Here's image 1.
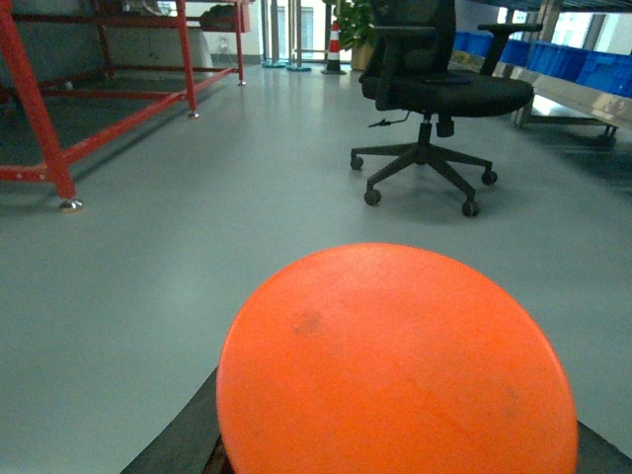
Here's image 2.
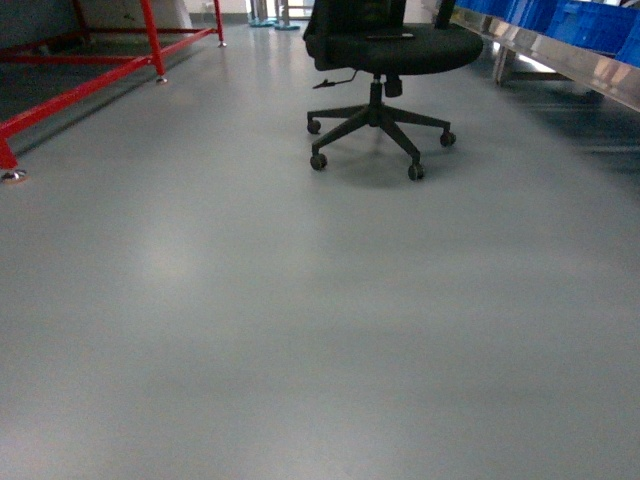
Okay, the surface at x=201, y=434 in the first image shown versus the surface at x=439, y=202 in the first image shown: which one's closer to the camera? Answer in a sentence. Pretty sure it's the surface at x=201, y=434 in the first image shown.
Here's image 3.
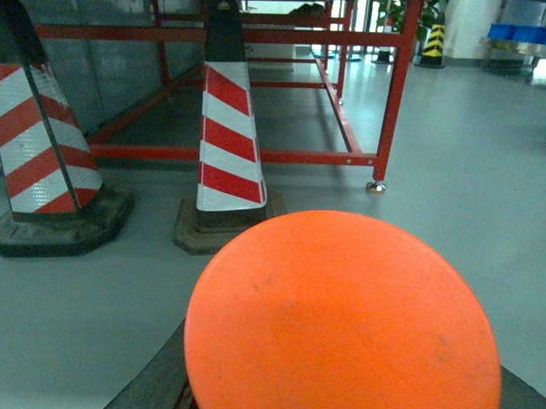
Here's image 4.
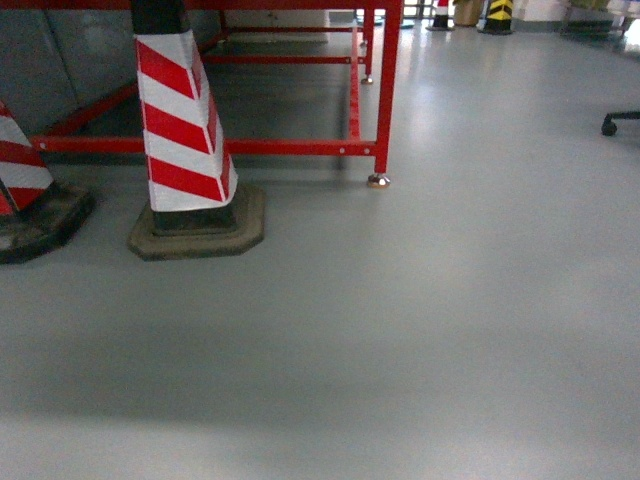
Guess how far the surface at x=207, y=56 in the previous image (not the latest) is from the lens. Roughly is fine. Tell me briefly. Roughly 89 cm.
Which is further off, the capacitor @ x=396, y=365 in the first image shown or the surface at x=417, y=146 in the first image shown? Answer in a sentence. The more distant is the surface at x=417, y=146 in the first image shown.
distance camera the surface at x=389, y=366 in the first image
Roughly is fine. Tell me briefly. Roughly 6 cm.
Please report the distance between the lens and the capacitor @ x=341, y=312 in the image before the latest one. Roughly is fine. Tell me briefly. 8 cm from the camera.
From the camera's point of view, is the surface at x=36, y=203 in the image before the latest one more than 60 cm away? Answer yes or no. Yes
